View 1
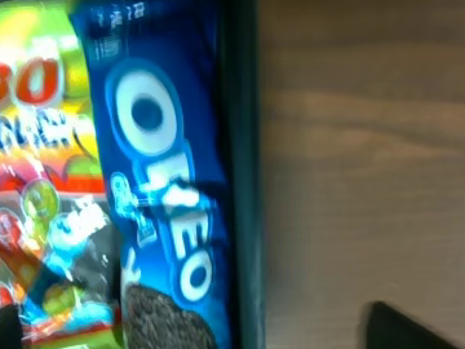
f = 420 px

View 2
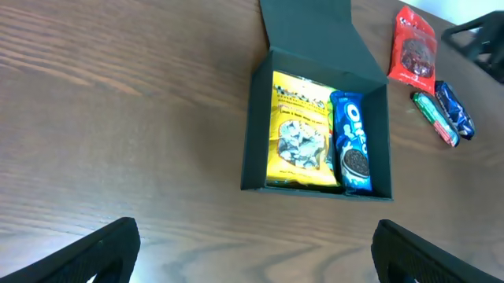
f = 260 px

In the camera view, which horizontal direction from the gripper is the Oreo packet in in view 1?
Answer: Left
